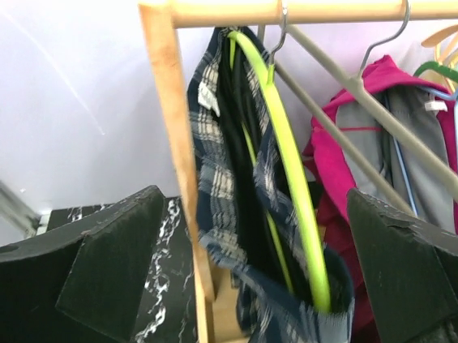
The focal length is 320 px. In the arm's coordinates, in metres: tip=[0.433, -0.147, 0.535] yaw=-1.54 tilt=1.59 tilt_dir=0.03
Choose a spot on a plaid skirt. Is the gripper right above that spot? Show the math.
Plaid skirt: pixel (219, 202)
Where the gripper would land: (247, 277)
Offset right in the image ~ -0.029 m
Offset up in the image ~ 0.084 m
Image right, in the arm's axes = (cos(yaw), sin(yaw)) = (cos(-1.54), sin(-1.54)) = (0.031, -1.000)
Image up, in the arm's axes = (-sin(yaw), cos(yaw)) = (1.000, 0.031)
Move = offset right * image right + offset up * image up = -0.029 * (0.031, -1.000) + 0.084 * (1.000, 0.031) = (0.083, 0.032) m
Goal = tip + move = (0.433, -0.147) + (0.083, 0.032) = (0.516, -0.115) m
Length of the move = sqrt(0.083**2 + 0.032**2) = 0.089 m
Lined up (within 0.02 m)? 0.089 >= 0.02, so no
